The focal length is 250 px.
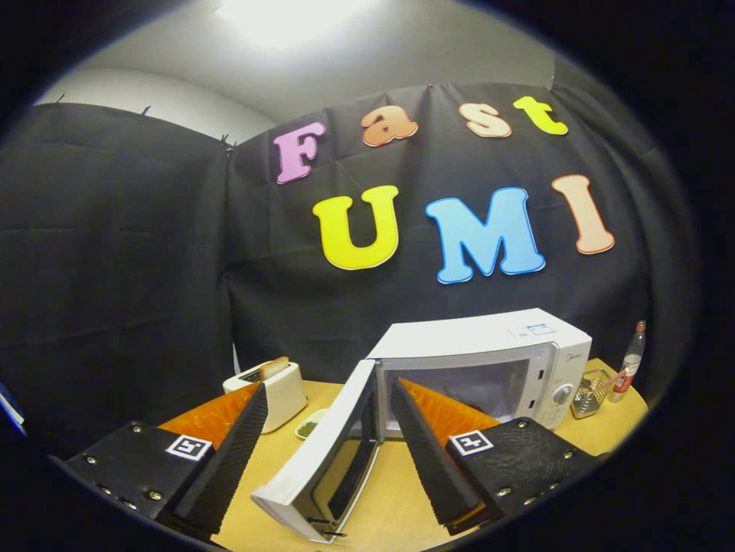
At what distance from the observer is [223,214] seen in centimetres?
96.5

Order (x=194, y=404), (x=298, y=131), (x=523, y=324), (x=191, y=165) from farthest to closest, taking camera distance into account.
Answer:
1. (x=298, y=131)
2. (x=191, y=165)
3. (x=194, y=404)
4. (x=523, y=324)

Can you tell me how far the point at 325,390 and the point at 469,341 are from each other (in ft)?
1.70

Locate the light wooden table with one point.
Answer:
(605, 434)

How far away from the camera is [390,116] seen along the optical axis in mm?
867

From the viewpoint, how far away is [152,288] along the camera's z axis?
2.026 ft

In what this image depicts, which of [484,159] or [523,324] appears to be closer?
[523,324]

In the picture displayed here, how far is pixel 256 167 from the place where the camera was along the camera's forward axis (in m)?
1.00

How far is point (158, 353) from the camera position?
1.930 ft

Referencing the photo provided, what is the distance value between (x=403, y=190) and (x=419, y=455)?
87.8 centimetres

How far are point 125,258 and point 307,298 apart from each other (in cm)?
68.9

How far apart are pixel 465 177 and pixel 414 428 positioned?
2.847 feet

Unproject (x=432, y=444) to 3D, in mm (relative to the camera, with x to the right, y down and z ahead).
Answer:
(30, 76, 76)

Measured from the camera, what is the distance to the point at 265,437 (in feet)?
1.46

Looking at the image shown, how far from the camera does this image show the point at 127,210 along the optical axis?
0.53 meters

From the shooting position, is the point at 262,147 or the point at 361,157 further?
the point at 262,147

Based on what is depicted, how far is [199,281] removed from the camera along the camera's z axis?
81.3 centimetres

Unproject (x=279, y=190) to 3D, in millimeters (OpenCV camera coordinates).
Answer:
(-368, -429, 977)
